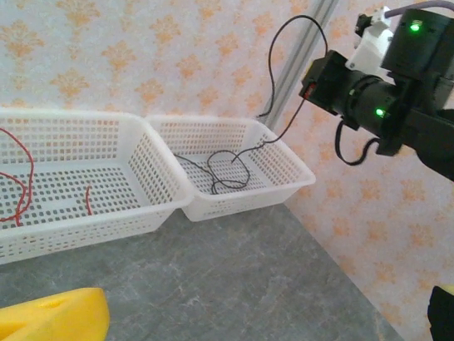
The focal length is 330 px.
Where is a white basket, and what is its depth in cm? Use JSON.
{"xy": [111, 151], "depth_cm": 65.8}
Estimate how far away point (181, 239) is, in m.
0.605
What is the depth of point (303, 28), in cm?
77.6
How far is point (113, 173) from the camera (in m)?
0.644
